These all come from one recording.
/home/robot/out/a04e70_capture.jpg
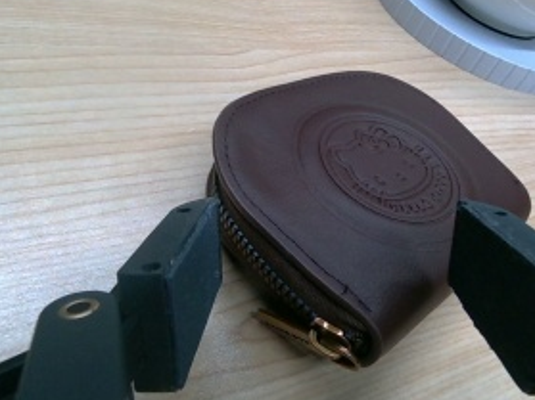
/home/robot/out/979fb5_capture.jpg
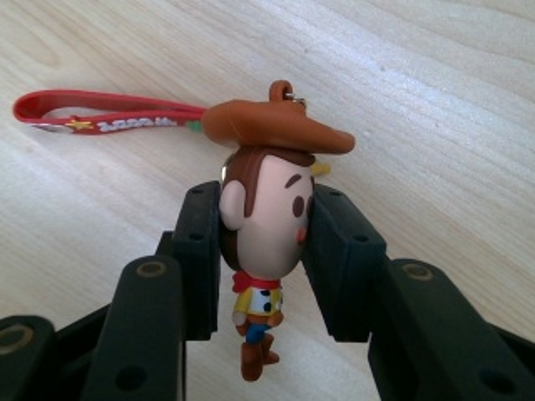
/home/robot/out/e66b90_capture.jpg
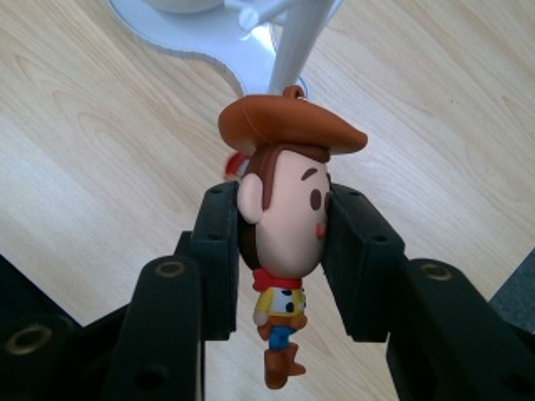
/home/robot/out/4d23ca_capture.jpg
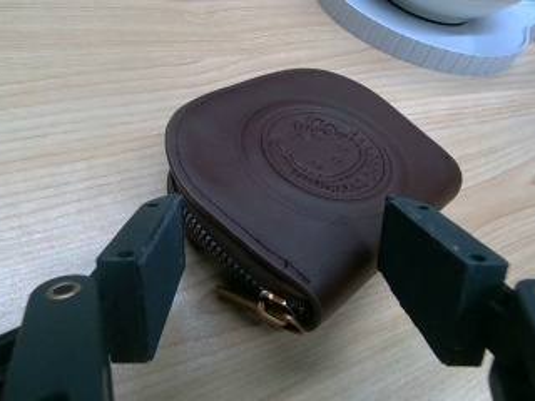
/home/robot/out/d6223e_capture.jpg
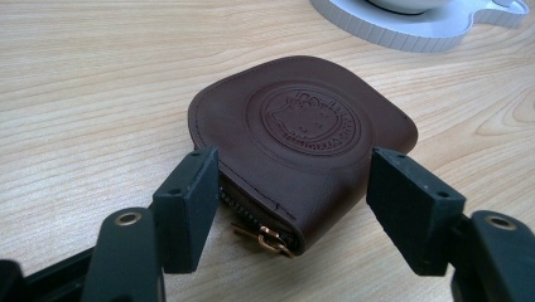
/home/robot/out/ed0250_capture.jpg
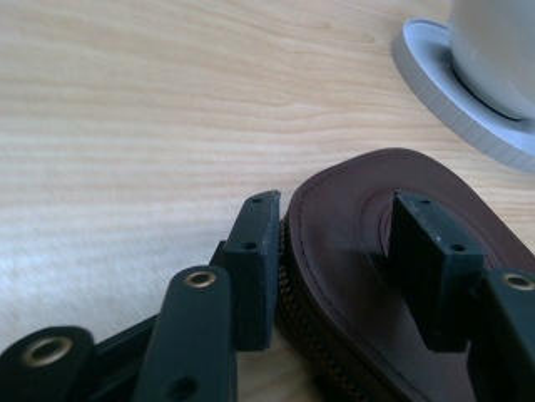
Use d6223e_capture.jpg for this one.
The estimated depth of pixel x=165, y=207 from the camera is 68 mm.
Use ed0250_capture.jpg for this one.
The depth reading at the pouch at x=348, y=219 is 110 mm.
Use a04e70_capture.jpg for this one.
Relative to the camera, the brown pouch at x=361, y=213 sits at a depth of 118 mm.
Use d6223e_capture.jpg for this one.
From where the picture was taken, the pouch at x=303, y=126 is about 129 mm away.
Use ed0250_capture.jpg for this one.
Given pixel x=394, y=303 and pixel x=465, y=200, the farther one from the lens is pixel x=465, y=200.
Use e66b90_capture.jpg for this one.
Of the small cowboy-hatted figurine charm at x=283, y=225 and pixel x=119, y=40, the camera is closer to the small cowboy-hatted figurine charm at x=283, y=225.
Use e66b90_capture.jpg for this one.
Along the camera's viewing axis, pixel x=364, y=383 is 345 mm out.
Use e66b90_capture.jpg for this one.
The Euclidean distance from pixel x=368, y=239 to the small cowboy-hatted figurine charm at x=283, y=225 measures 23 mm.
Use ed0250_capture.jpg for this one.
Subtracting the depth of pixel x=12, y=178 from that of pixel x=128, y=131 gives 25 mm.
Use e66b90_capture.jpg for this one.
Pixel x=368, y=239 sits 77 mm from the camera.
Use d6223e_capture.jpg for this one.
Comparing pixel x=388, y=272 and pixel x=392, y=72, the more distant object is pixel x=392, y=72.
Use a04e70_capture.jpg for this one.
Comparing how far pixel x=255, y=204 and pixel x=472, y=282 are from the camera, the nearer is pixel x=472, y=282.
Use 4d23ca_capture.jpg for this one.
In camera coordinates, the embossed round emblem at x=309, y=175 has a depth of 124 mm.
